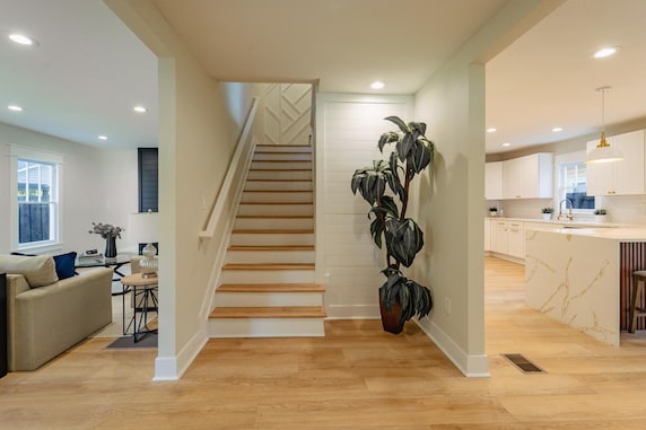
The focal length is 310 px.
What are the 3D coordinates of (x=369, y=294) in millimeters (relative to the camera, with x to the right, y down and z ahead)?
(503, 858, 3357)

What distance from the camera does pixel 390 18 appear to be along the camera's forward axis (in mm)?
2003

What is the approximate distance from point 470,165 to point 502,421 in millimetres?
1613

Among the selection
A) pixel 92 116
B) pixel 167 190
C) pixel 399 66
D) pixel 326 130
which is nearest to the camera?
pixel 167 190

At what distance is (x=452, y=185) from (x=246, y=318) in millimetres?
2143

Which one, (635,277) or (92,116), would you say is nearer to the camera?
(635,277)

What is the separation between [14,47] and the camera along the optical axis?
7.70 feet

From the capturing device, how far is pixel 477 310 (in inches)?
89.7

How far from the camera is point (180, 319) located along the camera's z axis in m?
2.27

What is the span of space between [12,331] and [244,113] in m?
3.64

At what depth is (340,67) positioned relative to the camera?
2699mm

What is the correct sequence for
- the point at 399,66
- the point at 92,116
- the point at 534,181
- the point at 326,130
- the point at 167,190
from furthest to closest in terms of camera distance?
the point at 534,181 → the point at 92,116 → the point at 326,130 → the point at 399,66 → the point at 167,190

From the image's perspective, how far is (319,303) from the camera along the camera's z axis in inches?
120

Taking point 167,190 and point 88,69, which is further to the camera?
point 88,69

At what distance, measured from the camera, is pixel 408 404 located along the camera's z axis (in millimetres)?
1916

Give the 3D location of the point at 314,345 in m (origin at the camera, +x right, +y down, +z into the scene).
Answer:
(-0.08, 1.14, 2.68)

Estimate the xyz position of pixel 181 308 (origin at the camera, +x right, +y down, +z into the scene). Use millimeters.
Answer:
(-1075, 707, 2293)

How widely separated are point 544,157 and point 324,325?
5824 millimetres

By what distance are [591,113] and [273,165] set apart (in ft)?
15.0

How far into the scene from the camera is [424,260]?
309 cm

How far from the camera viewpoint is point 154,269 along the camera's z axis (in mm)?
2851

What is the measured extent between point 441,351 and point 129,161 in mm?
7018

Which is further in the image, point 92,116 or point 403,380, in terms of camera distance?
point 92,116
